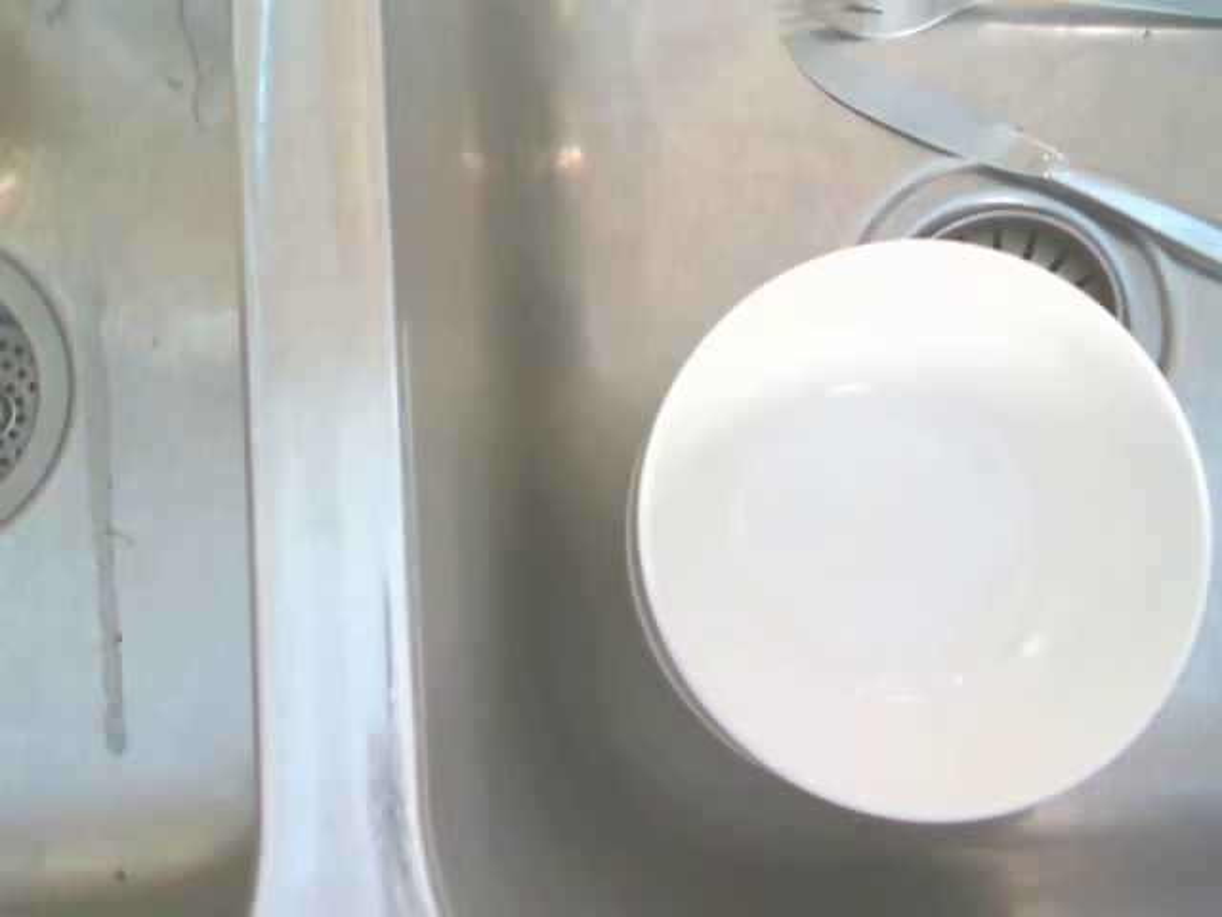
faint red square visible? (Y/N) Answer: N.
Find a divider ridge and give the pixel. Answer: (316, 461)
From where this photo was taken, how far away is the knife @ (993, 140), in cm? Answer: 42.9
